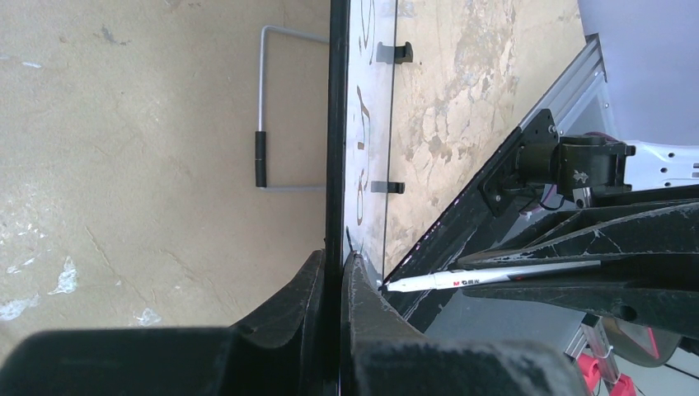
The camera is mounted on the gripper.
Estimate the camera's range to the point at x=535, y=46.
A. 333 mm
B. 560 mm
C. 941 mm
B
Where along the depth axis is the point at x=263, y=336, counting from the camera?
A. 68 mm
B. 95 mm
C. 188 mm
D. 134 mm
A
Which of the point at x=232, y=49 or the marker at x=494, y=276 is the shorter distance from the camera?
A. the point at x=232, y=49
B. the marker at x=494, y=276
B
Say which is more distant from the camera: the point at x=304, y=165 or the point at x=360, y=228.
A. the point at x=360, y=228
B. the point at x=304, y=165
B
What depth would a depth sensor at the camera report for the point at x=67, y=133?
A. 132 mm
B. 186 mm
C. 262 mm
C
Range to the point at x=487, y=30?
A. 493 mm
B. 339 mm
A
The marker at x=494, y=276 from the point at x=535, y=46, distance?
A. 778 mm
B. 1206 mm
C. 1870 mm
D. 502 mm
D
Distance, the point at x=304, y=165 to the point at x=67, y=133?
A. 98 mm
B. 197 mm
B
